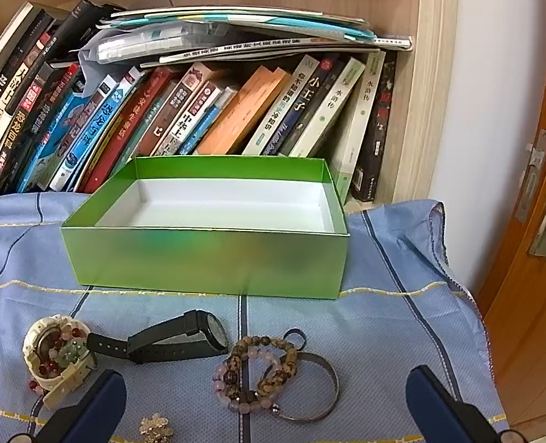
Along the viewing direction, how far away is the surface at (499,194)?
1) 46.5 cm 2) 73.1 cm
1

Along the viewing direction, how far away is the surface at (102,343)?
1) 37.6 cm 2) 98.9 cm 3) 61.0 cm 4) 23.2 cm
4

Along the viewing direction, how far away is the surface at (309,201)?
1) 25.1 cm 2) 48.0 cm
2

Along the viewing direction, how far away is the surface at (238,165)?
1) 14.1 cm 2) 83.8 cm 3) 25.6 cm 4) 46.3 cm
4

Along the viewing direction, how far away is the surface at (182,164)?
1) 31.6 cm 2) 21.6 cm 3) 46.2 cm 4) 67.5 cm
3

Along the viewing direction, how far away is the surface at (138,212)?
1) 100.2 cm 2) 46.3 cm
2

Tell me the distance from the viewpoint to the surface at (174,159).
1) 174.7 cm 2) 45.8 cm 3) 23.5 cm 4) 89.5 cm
2

